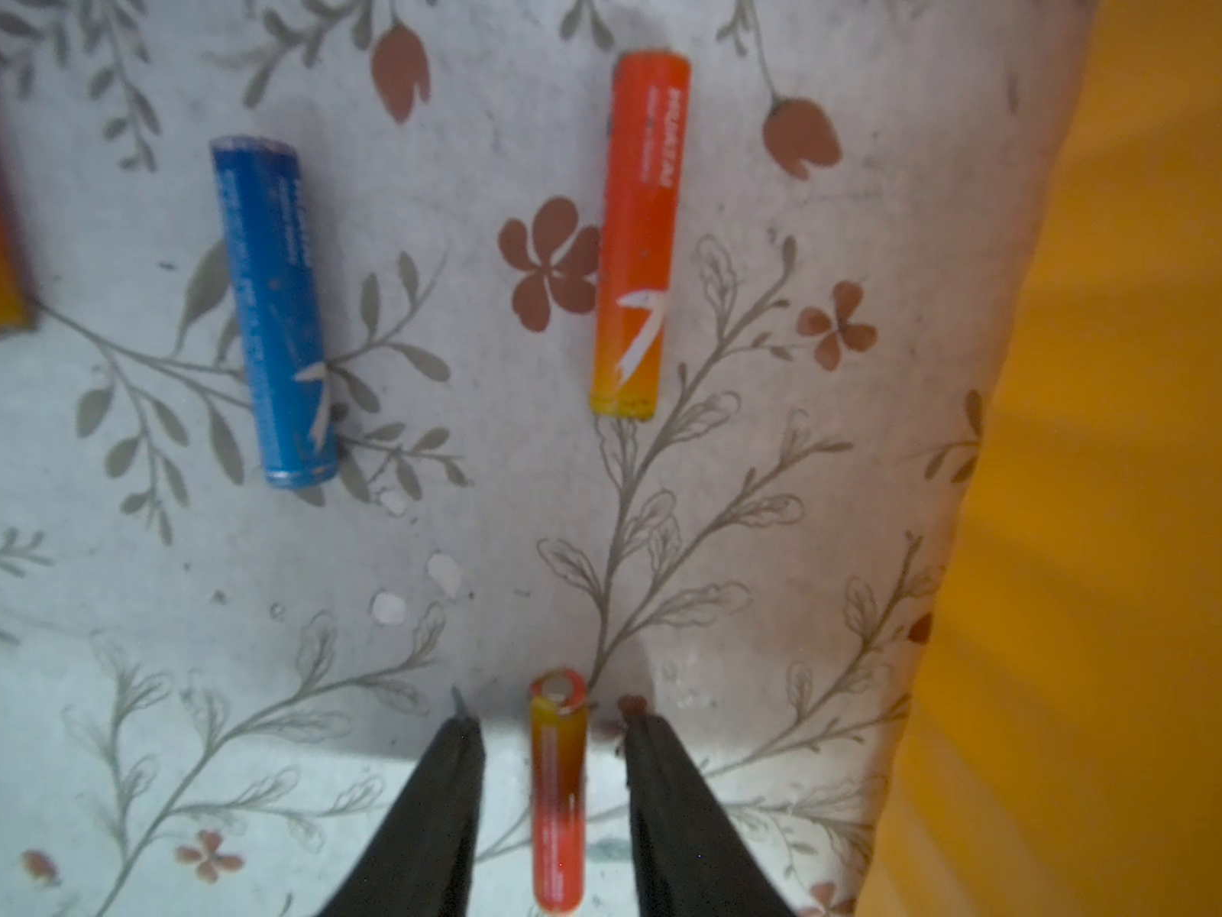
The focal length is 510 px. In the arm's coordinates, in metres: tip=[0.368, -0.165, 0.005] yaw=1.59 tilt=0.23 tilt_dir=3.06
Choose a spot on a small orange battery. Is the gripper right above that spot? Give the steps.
Small orange battery: at (557, 810)
Going straight down, the gripper lands at: (569, 744)
Gap right in the image ≈ -0.003 m
Gap up in the image ≈ -0.006 m
Image right, in the arm's axes = (cos(yaw), sin(yaw)) = (cos(1.59), sin(1.59)) = (-0.019, 1.000)
Image up, in the arm's axes = (-sin(yaw), cos(yaw)) = (-1.000, -0.019)
Move = gap right × image right + gap up × image up = -0.003 × (-0.019, 1.000) + (-0.006) × (-1.000, -0.019) = (0.006, -0.003) m
Goal = tip + move = (0.368, -0.165) + (0.006, -0.003) = (0.374, -0.168) m
Distance to move = √(0.006² + (-0.003)²) = 0.007 m
Lined up (within 0.02 m)? 0.007 < 0.02, so yes
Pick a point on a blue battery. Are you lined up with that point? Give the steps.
Blue battery: at (278, 310)
Going straight down, the gripper lands at: (569, 744)
Gap right in the image ≈ -0.042 m
Gap up in the image ≈ 0.074 m
Image right, in the arm's axes = (cos(yaw), sin(yaw)) = (cos(1.59), sin(1.59)) = (-0.019, 1.000)
Image up, in the arm's axes = (-sin(yaw), cos(yaw)) = (-1.000, -0.019)
Move = gap right × image right + gap up × image up = -0.042 × (-0.019, 1.000) + 0.074 × (-1.000, -0.019) = (-0.073, -0.043) m
Goal = tip + move = (0.368, -0.165) + (-0.073, -0.043) = (0.295, -0.208) m
Distance to move = √((-0.073)² + (-0.043)²) = 0.085 m
Lined up (within 0.02 m)? 0.085 ≥ 0.02, so no
